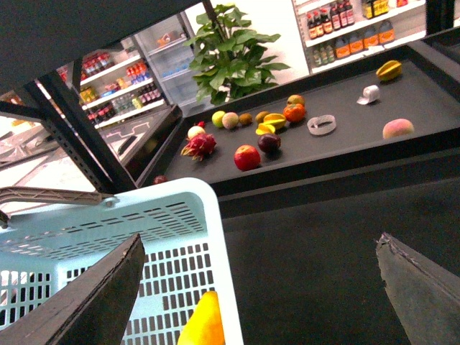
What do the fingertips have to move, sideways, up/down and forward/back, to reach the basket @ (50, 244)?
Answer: left: 282 mm, down: 235 mm, forward: 244 mm
